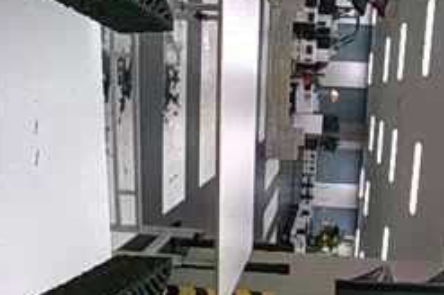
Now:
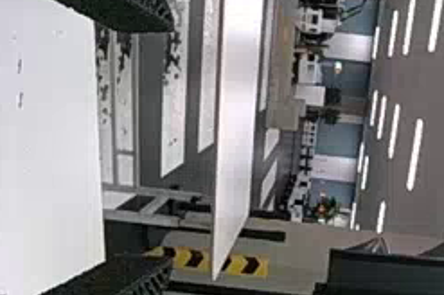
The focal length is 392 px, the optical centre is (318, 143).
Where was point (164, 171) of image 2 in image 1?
[166, 208]
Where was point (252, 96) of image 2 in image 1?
[251, 127]
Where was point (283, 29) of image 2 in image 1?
[279, 61]
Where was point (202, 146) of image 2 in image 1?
[203, 180]
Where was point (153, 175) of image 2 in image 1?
[155, 213]
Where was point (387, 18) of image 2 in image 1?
[380, 45]
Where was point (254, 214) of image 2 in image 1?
[258, 247]
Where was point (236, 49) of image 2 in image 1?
[233, 83]
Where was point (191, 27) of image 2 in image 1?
[189, 66]
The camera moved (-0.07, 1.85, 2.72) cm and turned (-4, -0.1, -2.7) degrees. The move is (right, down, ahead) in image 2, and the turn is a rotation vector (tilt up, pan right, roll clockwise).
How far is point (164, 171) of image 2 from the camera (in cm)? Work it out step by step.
Match in image 1: (166, 208)
Lens distortion: small
With the camera's turn undone = (166, 208) rotated by (4, 0.1, 2.7) degrees = (166, 173)
Parallax in x = 166 - 164 = 2 px, too small to triangulate
Depth ≈ 269.4 cm
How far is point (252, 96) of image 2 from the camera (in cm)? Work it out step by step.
Match in image 1: (251, 127)
Lens distortion: small
With the camera's turn undone = (251, 127) rotated by (4, 0.1, 2.7) degrees = (253, 96)
Parallax in x = 253 - 252 = 1 px, too small to triangulate
Depth ≈ 169.4 cm
